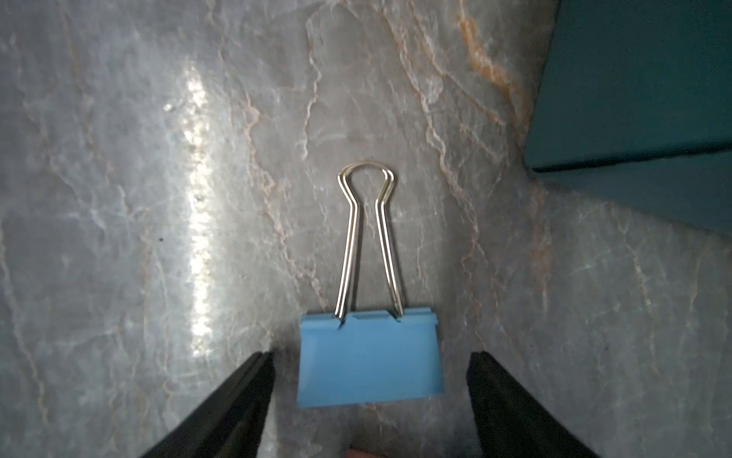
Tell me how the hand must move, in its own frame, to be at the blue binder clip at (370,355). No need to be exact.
Right 0 millimeters, up 3 millimeters, forward 3 millimeters
